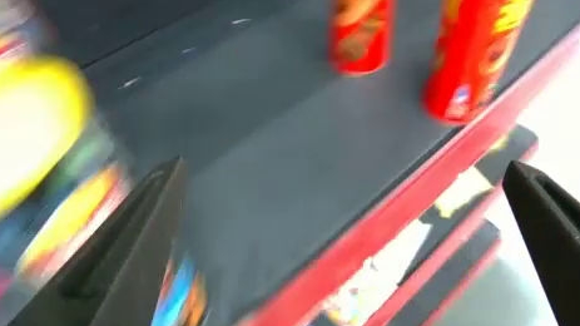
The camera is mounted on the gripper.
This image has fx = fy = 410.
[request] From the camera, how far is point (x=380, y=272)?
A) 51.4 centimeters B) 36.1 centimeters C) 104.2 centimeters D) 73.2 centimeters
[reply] D)
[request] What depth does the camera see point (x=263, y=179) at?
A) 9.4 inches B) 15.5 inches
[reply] B)
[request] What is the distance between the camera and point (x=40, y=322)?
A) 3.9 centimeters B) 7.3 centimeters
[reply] B)
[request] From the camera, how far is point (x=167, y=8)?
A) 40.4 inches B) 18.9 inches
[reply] B)
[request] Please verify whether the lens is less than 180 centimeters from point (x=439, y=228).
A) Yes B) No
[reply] A)
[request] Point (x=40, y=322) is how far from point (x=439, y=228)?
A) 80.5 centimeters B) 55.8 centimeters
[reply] A)
